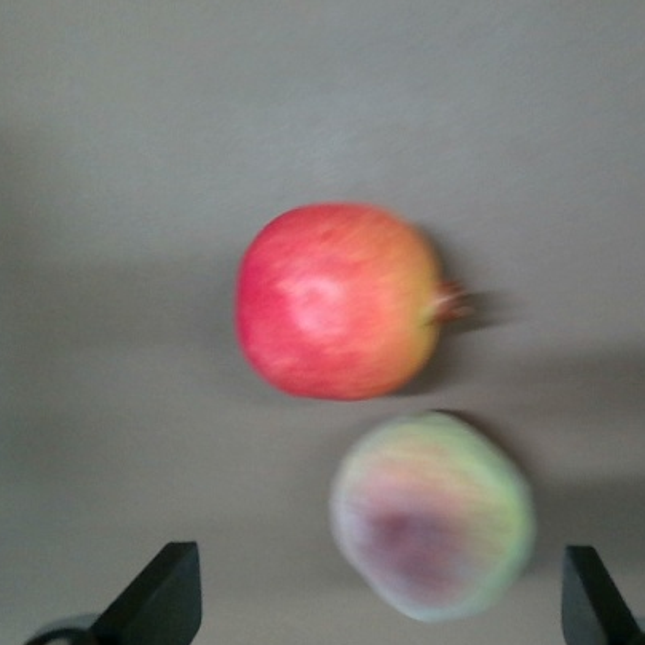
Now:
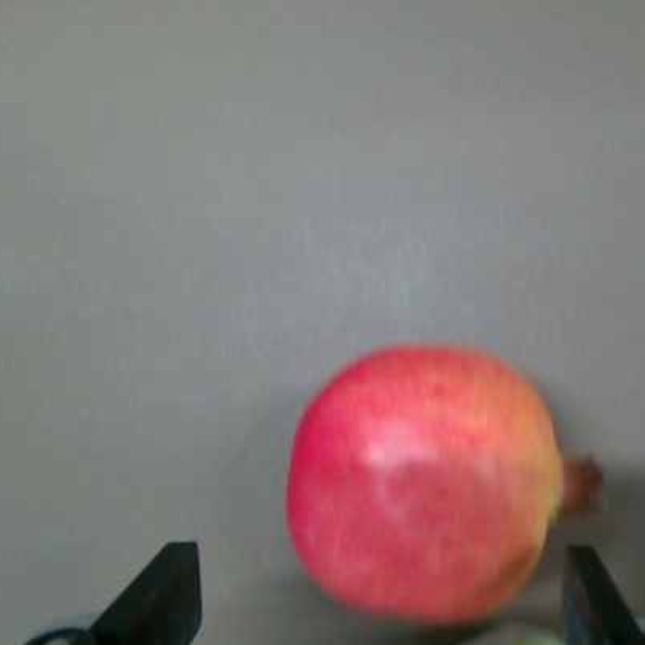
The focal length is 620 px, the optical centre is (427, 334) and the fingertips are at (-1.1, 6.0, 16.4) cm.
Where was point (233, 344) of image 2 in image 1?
[197, 215]
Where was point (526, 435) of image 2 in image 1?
[395, 263]
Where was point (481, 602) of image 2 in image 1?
[369, 380]
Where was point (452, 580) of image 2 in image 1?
[345, 365]
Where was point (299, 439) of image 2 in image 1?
[240, 280]
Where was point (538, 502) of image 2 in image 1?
[407, 311]
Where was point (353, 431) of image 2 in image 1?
[271, 268]
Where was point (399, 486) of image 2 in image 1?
[304, 305]
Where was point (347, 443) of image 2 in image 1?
[268, 277]
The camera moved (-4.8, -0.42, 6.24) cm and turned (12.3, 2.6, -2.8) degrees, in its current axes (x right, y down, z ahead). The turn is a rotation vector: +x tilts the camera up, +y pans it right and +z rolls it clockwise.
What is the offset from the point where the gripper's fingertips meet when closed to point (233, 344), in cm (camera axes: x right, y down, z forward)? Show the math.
Match in image 1: (197, 215)
Lens distortion: small
Corrected for the turn = (197, 215) rotated by (-12.3, -2.6, 2.8) degrees = (172, 337)
Shift in x = 172 − 233 = -61 px
Pixels from centre = 172 − 427 = -255 px
Depth = (focal length × move right − pixels from centre × move ahead) ÷ shift = (620 × (-4.8) − (-255) × 6.24) ÷ (-61) = (-2976 − (-1591.2)) ÷ (-61) = -1384.8 ÷ (-61) = 22.7 cm
Right of the camera = (x − centre x) × depth ÷ focal length = (233 − 427) × 22.7 ÷ 620 = -7.1 cm
Down from the camera = (y − centre y) × depth ÷ focal length = (344 − 334) × 22.7 ÷ 620 = 0.4 cm
From the fingertips = (right, down, depth) − fingertips = (-7.1, 0.4, 22.7) − (-1.1, 6.0, 16.4) = (-6.0, -5.6, 6.3) cm
Would closing now pinch that exact spot? no
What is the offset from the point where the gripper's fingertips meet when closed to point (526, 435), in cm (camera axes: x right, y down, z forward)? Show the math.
Match in image 1: (395, 263)
Lens distortion: small
Corrected for the turn = (395, 263) rotated by (-12.3, -2.6, 2.8) degrees = (367, 394)
Shift in x = 367 − 526 = -159 px
Pixels from centre = 367 − 427 = -60 px
Depth = (focal length × move right − pixels from centre × move ahead) ÷ shift = (620 × (-4.8) − (-60) × 6.24) ÷ (-159) = (-2976 − (-374.4)) ÷ (-159) = -2601.6 ÷ (-159) = 16.4 cm
Right of the camera = (x − centre x) × depth ÷ focal length = (526 − 427) × 16.4 ÷ 620 = 2.6 cm
Down from the camera = (y − centre y) × depth ÷ focal length = (435 − 334) × 16.4 ÷ 620 = 2.7 cm
From the fingertips = (right, down, depth) − fingertips = (2.6, 2.7, 16.4) − (-1.1, 6.0, 16.4) = (3.7, -3.3, 0.0) cm
Would closing now pinch that exact spot? no
